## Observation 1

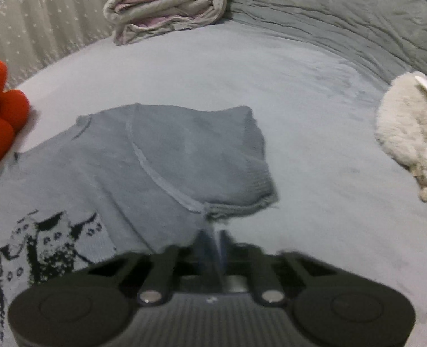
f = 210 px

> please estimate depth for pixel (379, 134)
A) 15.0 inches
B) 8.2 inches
B)
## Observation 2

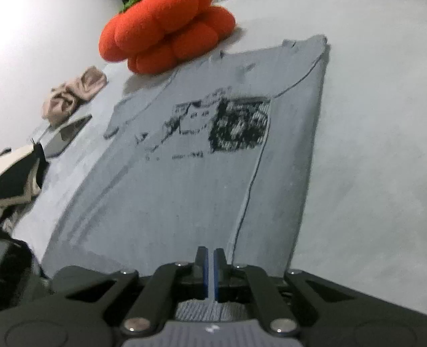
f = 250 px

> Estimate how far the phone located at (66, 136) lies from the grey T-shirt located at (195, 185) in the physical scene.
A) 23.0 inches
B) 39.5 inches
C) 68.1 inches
A)
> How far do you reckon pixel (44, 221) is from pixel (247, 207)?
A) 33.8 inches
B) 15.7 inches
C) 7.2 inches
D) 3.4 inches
B)
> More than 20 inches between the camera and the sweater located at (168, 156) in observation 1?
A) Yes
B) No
B)
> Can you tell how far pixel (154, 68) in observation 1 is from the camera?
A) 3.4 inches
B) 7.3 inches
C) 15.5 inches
C)
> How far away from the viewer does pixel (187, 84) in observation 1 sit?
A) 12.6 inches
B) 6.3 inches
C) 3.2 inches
A)
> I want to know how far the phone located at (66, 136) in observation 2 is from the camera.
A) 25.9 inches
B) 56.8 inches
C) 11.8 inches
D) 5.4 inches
A)
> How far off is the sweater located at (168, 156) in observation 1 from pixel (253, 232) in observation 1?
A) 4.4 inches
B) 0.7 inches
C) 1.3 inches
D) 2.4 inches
A)
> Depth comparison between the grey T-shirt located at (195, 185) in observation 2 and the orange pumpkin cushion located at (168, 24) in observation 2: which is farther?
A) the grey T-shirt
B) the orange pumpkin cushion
B)
